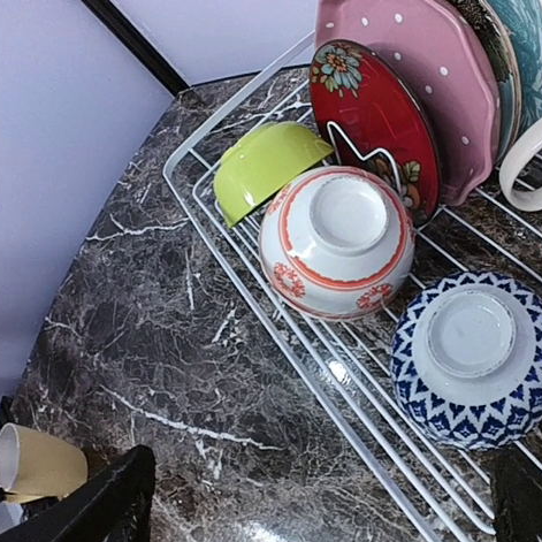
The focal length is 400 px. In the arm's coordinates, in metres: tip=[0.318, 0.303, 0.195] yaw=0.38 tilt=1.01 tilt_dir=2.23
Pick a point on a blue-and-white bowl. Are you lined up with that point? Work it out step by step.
Blue-and-white bowl: at (478, 358)
Where the gripper would land if lowered vertically: (436, 471)
Offset right in the image: about 0.039 m
Offset up in the image: about 0.054 m
Image right, in the arm's axes = (cos(yaw), sin(yaw)) = (cos(0.38), sin(0.38)) = (0.929, 0.371)
Image up, in the arm's axes = (-sin(yaw), cos(yaw)) = (-0.371, 0.929)
Move = offset right * image right + offset up * image up = 0.039 * (0.929, 0.371) + 0.054 * (-0.371, 0.929) = (0.016, 0.065) m
Target = tip + move = (0.318, 0.303) + (0.016, 0.065) = (0.334, 0.368) m
Length of the move = sqrt(0.016^2 + 0.065^2) = 0.067 m
Lined up (within 0.02 m)? 0.067 >= 0.02, so no
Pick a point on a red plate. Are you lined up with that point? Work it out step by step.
Red plate: at (380, 115)
Where the gripper would land if lowered vertically: (436, 471)
Offset right in the image: about 0.010 m (as if seen from straight overhead; perspective puts the point's pixel left of the landing spot)
Offset up in the image: about 0.227 m
Image right, in the arm's axes = (cos(yaw), sin(yaw)) = (cos(0.38), sin(0.38)) = (0.929, 0.371)
Image up, in the arm's axes = (-sin(yaw), cos(yaw)) = (-0.371, 0.929)
Move = offset right * image right + offset up * image up = 0.010 * (0.929, 0.371) + 0.227 * (-0.371, 0.929) = (-0.075, 0.215) m
Target = tip + move = (0.318, 0.303) + (-0.075, 0.215) = (0.243, 0.518) m
Length of the move = sqrt((-0.075)^2 + 0.215^2) = 0.228 m
Lined up (within 0.02 m)? 0.228 >= 0.02, so no
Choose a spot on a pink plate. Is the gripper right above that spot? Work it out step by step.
Pink plate: at (426, 59)
Where the gripper would land if lowered vertically: (436, 471)
Offset right in the image: about 0.053 m (as if seen from straight overhead; perspective puts the point's pixel left of the landing spot)
Offset up in the image: about 0.241 m
Image right, in the arm's axes = (cos(yaw), sin(yaw)) = (cos(0.38), sin(0.38)) = (0.929, 0.371)
Image up, in the arm's axes = (-sin(yaw), cos(yaw)) = (-0.371, 0.929)
Move = offset right * image right + offset up * image up = 0.053 * (0.929, 0.371) + 0.241 * (-0.371, 0.929) = (-0.040, 0.244) m
Target = tip + move = (0.318, 0.303) + (-0.040, 0.244) = (0.278, 0.547) m
Length of the move = sqrt((-0.040)^2 + 0.244^2) = 0.247 m
Lined up (within 0.02 m)? 0.247 >= 0.02, so no
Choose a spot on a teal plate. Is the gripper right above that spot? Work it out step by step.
Teal plate: at (529, 47)
Where the gripper would land if lowered vertically: (436, 471)
Offset right in the image: about 0.124 m
Offset up in the image: about 0.229 m
Image right, in the arm's axes = (cos(yaw), sin(yaw)) = (cos(0.38), sin(0.38)) = (0.929, 0.371)
Image up, in the arm's axes = (-sin(yaw), cos(yaw)) = (-0.371, 0.929)
Move = offset right * image right + offset up * image up = 0.124 * (0.929, 0.371) + 0.229 * (-0.371, 0.929) = (0.030, 0.259) m
Target = tip + move = (0.318, 0.303) + (0.030, 0.259) = (0.348, 0.562) m
Length of the move = sqrt(0.030^2 + 0.259^2) = 0.261 m
Lined up (within 0.02 m)? 0.261 >= 0.02, so no
